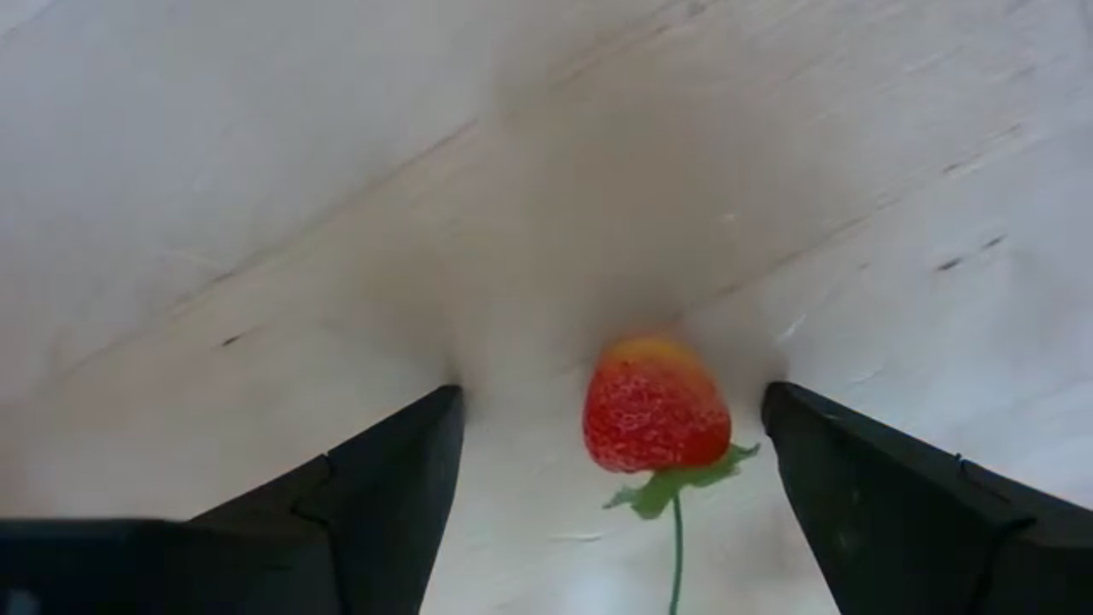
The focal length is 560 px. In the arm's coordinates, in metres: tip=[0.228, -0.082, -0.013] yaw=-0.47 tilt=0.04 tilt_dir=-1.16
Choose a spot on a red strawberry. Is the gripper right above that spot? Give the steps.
Red strawberry: at (658, 407)
Spot straight below the gripper: (602, 409)
Gap right in the picture ~ 0.007 m
Gap up in the picture ~ 0.011 m
Picture right, in the arm's axes = (cos(yaw), sin(yaw)) = (cos(-0.47), sin(-0.47)) = (0.892, -0.453)
Picture up, in the arm's axes = (-sin(yaw), cos(yaw)) = (0.453, 0.892)
Move = gap right * picture right + gap up * picture up = 0.007 * (0.892, -0.453) + 0.011 * (0.453, 0.892) = (0.011, 0.007) m
New position = tip + move = (0.228, -0.082) + (0.011, 0.007) = (0.239, -0.075) m
Distance to move = sqrt(0.011**2 + 0.007**2) = 0.013 m
Lined up (within 0.02 m)? 0.013 < 0.02, so yes
